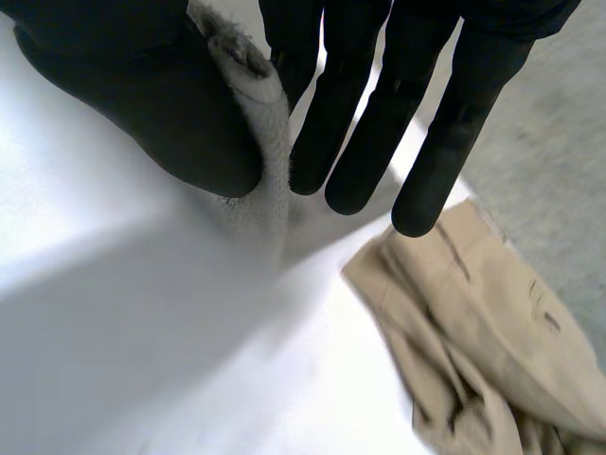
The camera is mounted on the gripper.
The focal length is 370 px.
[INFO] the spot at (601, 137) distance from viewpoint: 50.3cm
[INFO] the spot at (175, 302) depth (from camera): 17.8cm
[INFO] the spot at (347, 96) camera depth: 12.9cm
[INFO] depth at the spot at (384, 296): 25.4cm
